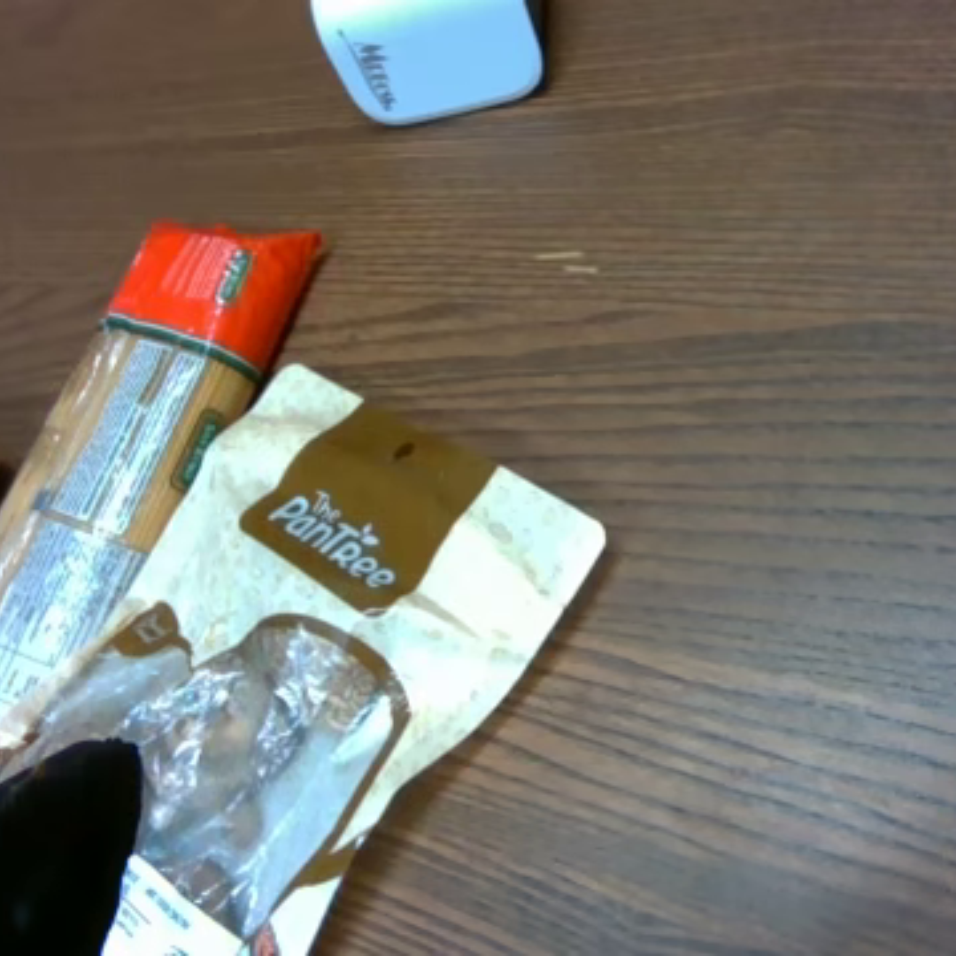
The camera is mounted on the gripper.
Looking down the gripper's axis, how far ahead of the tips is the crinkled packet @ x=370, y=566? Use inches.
Roughly 6.6 in.
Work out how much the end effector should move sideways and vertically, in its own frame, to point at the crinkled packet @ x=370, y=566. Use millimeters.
58 mm left; 71 mm down.
